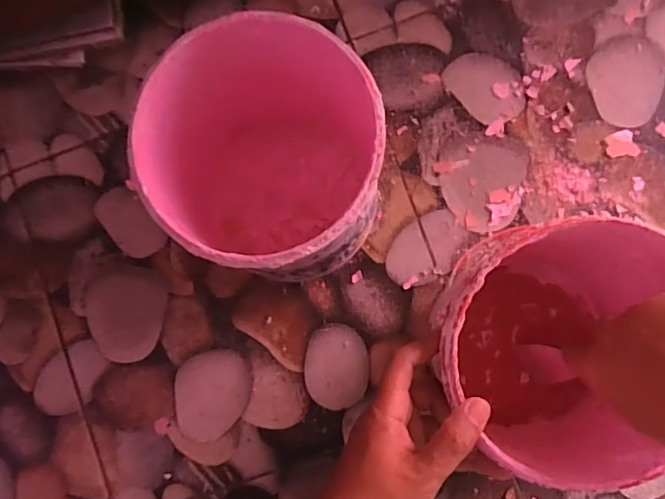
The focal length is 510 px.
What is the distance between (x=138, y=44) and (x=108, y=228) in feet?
0.644

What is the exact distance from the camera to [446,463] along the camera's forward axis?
0.298 m

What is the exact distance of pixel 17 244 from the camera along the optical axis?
0.565 meters

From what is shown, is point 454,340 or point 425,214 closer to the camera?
point 454,340

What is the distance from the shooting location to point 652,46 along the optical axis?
54.6 centimetres

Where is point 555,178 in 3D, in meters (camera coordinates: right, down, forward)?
(0.228, -0.071, 0.529)

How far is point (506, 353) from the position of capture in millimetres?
505

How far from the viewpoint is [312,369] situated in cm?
52.0

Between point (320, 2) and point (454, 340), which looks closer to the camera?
point (454, 340)

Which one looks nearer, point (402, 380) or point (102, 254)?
point (402, 380)

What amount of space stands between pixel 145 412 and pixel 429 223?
0.358 meters

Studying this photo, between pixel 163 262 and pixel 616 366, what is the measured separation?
1.412 feet

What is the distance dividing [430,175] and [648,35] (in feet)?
0.878

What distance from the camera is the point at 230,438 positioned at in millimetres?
519

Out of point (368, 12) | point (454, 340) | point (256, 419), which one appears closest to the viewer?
point (454, 340)

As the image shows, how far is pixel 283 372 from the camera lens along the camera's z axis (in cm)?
52.4

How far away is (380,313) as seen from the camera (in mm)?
523

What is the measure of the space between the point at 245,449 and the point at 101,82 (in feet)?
1.415

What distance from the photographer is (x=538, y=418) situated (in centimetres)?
49.1

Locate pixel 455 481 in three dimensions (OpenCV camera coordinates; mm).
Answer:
(124, 233, 495)

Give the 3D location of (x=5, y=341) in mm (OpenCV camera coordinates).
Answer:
(-356, 102, 552)

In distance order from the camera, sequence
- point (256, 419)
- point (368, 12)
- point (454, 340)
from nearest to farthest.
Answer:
point (454, 340) → point (256, 419) → point (368, 12)

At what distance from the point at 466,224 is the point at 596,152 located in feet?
0.493
